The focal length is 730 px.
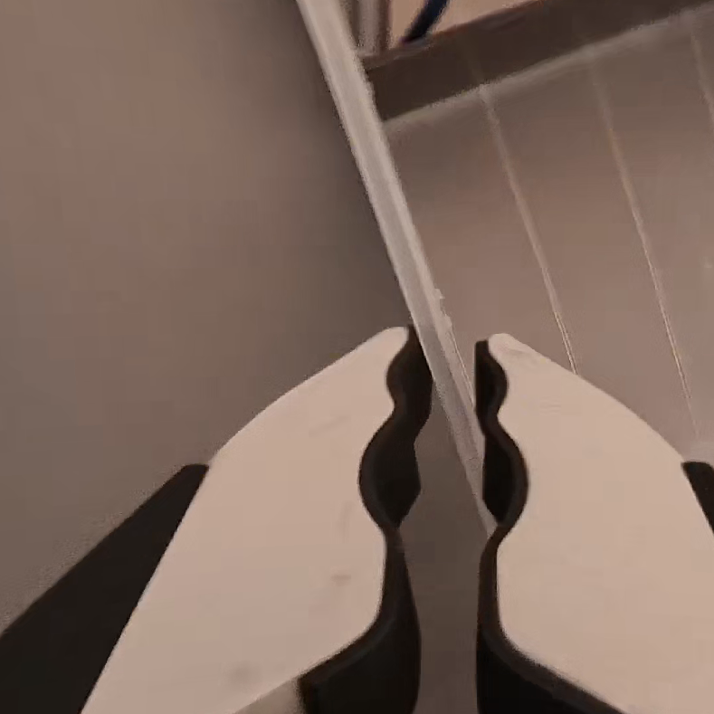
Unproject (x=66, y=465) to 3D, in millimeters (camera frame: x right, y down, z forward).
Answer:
(-80, 33, 221)

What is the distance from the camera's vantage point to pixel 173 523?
0.089 metres

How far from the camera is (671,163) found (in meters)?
0.222

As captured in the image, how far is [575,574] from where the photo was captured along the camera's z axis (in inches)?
2.95

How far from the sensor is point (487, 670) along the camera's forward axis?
0.228ft

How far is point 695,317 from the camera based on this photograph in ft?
0.750

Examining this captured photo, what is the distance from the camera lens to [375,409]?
0.346 ft

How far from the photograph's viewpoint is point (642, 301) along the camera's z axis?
22.7 centimetres

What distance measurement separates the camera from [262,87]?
8.36 inches

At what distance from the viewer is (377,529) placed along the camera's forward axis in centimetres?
8.4
